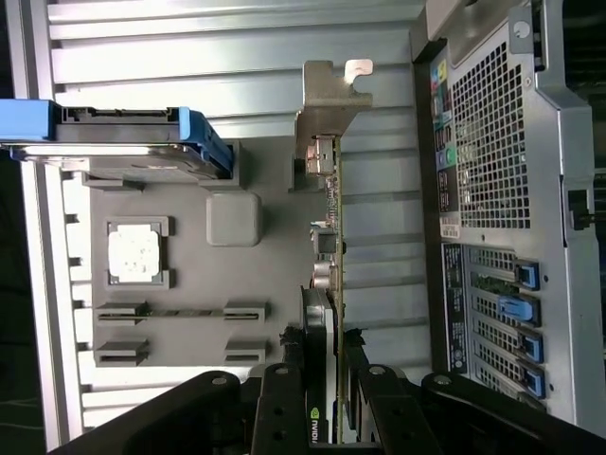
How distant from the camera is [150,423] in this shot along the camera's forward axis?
0.081 m

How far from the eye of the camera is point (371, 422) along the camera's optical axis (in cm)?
8.6

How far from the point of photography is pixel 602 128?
1.077 feet

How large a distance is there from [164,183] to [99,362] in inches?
6.50

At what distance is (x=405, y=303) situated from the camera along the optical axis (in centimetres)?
34.8

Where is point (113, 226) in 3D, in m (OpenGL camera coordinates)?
(-0.167, 0.005, -0.327)

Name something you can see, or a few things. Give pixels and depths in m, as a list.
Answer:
- open computer case (560, 238): 0.184 m
- CPU (137, 251): 0.325 m
- holder (255, 313): 0.320 m
- gpu (328, 238): 0.159 m

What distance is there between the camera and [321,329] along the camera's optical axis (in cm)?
14.3

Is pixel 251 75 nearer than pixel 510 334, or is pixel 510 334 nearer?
pixel 510 334

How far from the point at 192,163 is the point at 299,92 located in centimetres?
15.8

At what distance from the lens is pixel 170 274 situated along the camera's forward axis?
1.098 feet

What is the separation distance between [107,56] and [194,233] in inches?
7.16

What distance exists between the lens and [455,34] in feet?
0.916

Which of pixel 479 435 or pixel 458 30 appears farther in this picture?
pixel 458 30

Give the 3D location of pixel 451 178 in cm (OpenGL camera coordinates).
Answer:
(12.2, 4.4, -30.3)

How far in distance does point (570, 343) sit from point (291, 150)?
249 millimetres

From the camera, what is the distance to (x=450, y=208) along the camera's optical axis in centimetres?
30.9

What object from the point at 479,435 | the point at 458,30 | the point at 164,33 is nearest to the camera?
the point at 479,435
